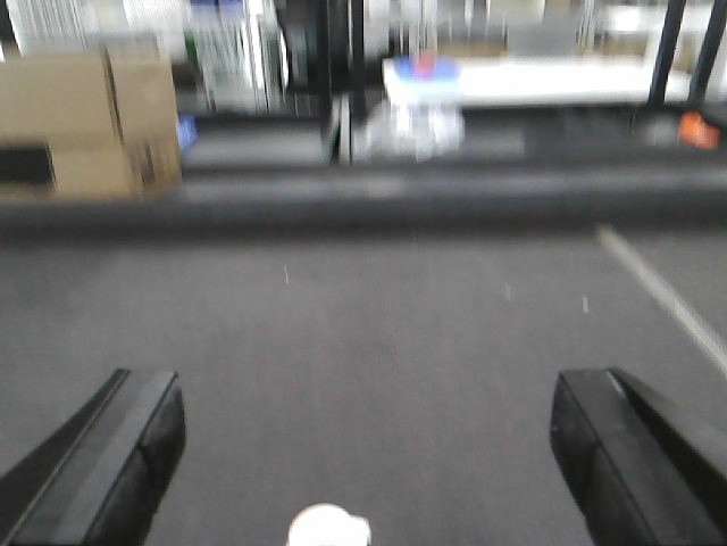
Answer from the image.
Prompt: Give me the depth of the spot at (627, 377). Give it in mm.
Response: 108 mm.

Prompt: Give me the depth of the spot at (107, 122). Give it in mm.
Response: 855 mm.

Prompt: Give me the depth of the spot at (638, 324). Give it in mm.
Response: 663 mm.

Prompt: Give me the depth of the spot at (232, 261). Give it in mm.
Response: 821 mm.

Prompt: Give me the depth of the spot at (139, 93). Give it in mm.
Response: 949 mm.

